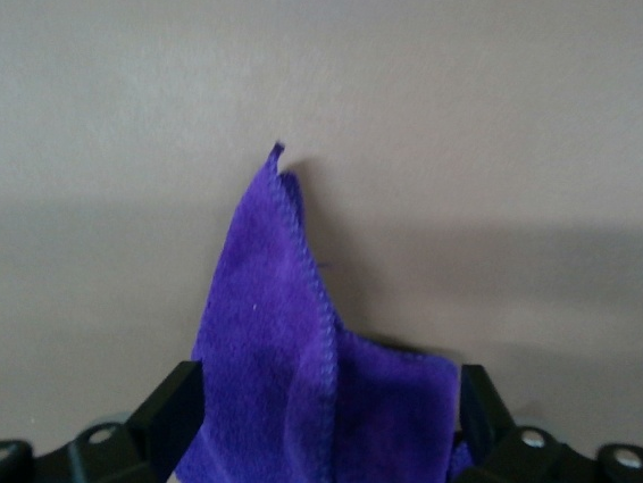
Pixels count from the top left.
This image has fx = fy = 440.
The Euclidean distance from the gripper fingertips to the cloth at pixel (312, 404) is 2 centimeters.
